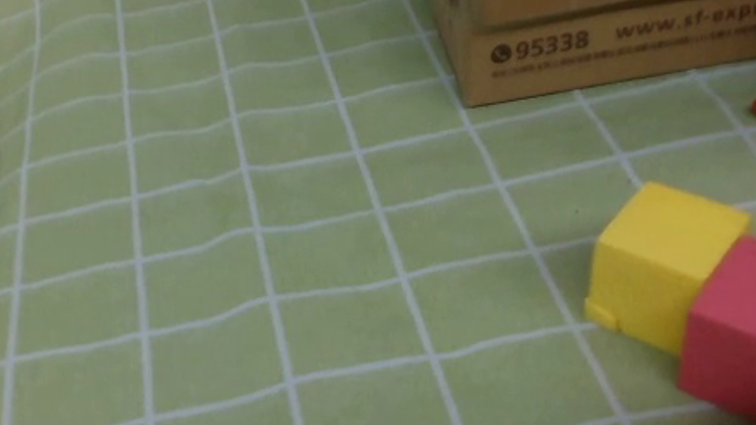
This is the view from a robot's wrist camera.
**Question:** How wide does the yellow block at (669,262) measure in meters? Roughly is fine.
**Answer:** 0.03 m

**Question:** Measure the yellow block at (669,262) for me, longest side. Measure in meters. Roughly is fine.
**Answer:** 0.05 m

